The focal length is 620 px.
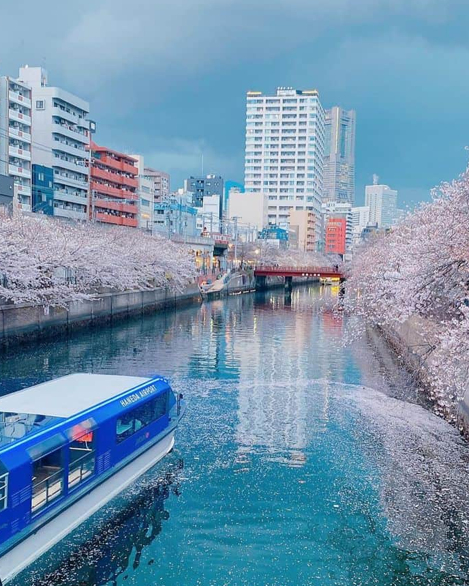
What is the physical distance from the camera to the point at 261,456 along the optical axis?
744 inches

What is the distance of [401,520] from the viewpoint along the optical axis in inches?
562

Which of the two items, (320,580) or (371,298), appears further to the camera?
(371,298)

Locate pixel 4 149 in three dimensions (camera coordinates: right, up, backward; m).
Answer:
(-27.26, 16.88, -75.06)

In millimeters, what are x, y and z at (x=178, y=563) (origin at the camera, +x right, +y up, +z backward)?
(-1131, -5436, -12308)

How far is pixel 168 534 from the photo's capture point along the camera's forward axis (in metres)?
13.6

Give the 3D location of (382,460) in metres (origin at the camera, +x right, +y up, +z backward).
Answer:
(4.49, -5.06, -18.62)

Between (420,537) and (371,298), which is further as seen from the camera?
(371,298)

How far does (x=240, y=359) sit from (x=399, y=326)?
530 inches

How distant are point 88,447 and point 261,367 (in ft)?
68.2

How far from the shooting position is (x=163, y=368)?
109 feet

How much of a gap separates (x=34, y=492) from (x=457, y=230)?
42.8ft

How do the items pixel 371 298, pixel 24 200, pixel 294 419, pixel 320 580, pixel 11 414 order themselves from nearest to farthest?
pixel 320 580 → pixel 11 414 → pixel 294 419 → pixel 371 298 → pixel 24 200

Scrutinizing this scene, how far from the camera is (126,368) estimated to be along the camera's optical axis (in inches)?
1289

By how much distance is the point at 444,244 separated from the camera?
1936 centimetres

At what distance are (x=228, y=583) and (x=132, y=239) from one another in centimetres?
6126

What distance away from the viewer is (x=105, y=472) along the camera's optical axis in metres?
14.9

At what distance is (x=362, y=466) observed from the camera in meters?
18.1

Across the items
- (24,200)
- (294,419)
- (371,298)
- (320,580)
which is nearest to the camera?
(320,580)

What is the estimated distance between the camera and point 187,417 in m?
23.4

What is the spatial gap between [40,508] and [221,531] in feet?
13.1

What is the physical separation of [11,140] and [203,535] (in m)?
73.0

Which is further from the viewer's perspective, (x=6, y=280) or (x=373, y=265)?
(x=373, y=265)
